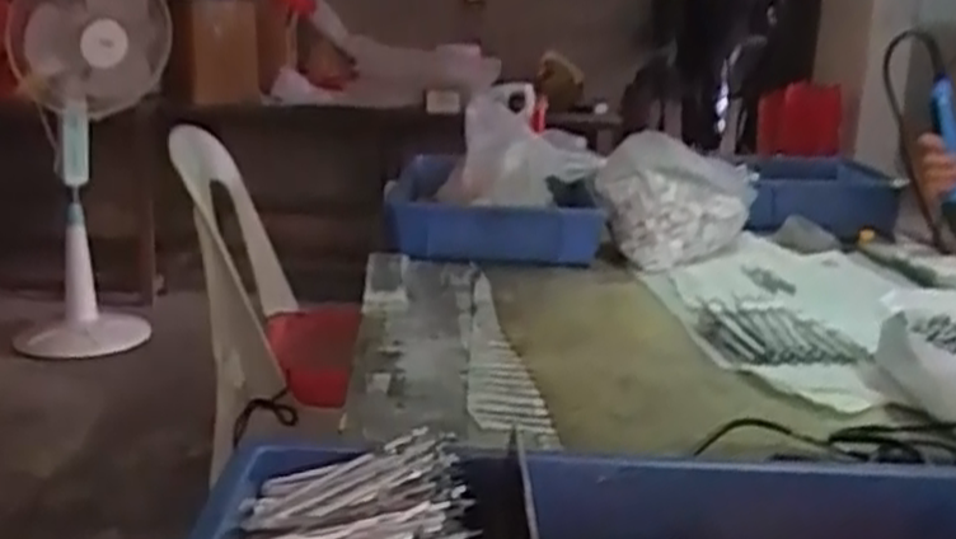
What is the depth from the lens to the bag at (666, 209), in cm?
132.6
